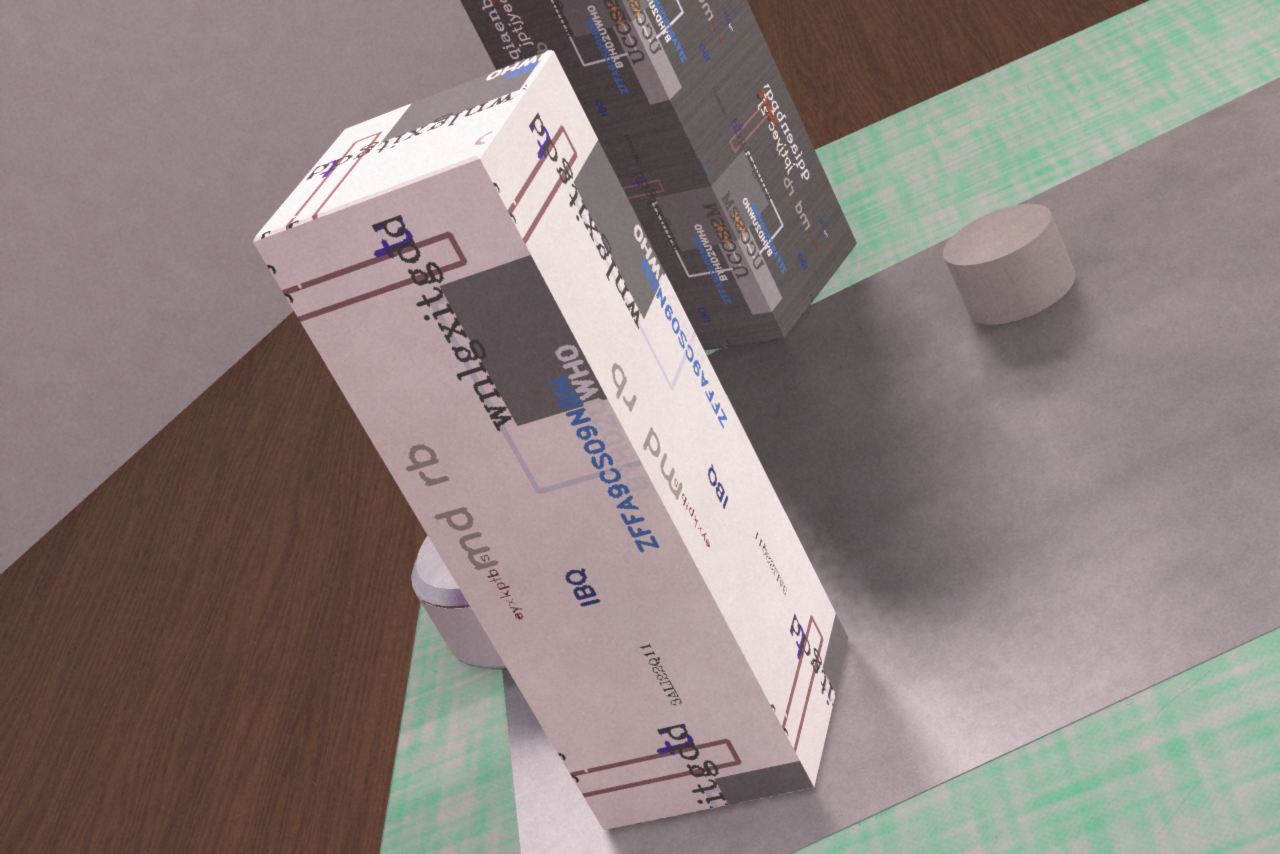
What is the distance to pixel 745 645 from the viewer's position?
53.4 centimetres

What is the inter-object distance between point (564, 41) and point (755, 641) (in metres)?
0.310

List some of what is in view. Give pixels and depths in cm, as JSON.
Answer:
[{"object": "box", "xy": [565, 443], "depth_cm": 50.8}]

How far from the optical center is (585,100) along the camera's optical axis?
2.560 feet

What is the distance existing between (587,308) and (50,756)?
2.273 m

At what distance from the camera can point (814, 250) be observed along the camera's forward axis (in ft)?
2.712

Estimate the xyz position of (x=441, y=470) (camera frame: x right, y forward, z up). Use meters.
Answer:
(-0.051, 0.522, -0.011)

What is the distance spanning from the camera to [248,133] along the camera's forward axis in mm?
3691

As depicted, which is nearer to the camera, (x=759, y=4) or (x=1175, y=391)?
(x=1175, y=391)

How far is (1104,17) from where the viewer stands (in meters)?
3.156

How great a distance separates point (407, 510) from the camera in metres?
2.754

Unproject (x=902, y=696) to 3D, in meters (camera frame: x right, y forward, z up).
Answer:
(0.073, 0.569, -0.075)

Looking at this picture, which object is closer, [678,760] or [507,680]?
[678,760]

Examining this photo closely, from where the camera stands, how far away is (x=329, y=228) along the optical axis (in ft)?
1.608

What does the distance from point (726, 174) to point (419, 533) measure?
1.933 metres

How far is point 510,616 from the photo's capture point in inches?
21.37

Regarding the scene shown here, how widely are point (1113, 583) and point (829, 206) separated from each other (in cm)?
30.5
